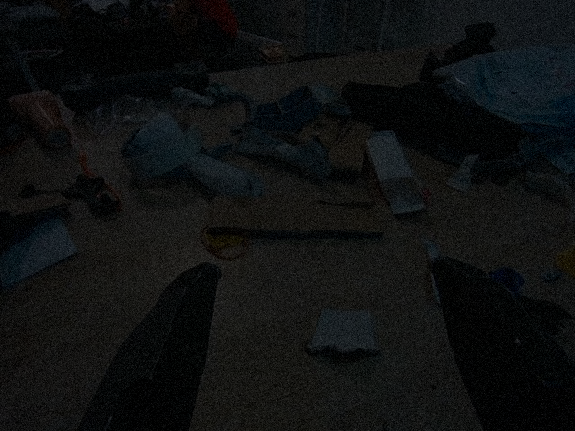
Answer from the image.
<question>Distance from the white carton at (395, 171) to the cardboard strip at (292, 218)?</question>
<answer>Best guess: 106 mm.</answer>
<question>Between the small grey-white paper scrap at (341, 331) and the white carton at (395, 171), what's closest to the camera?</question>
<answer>The small grey-white paper scrap is the nearer one.</answer>
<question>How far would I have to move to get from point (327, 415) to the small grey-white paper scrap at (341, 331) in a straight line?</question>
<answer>Estimated: 52 mm.</answer>
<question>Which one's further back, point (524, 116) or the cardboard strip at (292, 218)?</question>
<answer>Point (524, 116) is the farther one.</answer>
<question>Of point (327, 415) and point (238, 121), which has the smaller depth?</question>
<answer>Point (327, 415) is closer.</answer>
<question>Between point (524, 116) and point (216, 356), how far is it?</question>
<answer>Somewhere around 369 mm.</answer>
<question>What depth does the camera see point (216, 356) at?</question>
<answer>Somewhere near 223 mm.</answer>
